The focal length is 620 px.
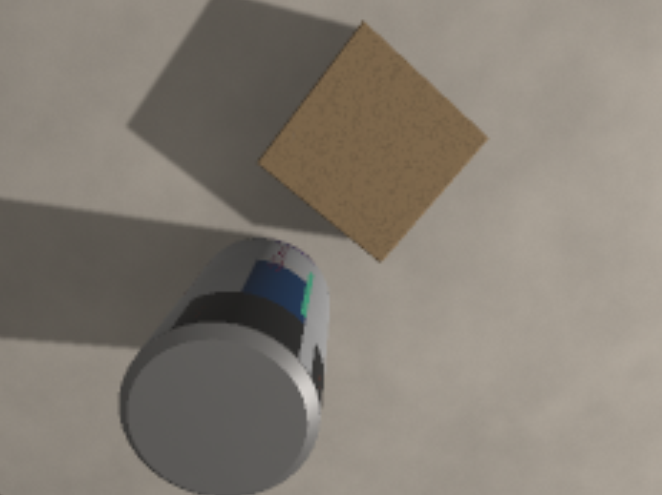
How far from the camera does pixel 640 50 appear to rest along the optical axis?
0.28 metres

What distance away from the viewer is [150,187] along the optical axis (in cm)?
30.4

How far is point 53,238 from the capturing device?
1.021 feet

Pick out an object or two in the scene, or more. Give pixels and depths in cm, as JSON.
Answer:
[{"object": "can", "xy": [233, 373], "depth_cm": 19.3}, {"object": "box", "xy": [371, 144], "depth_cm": 25.8}]

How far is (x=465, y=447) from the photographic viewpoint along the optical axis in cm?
33.3

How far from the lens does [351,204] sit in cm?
26.4

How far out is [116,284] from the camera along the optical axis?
0.32 metres

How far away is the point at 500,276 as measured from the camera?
30.9 cm
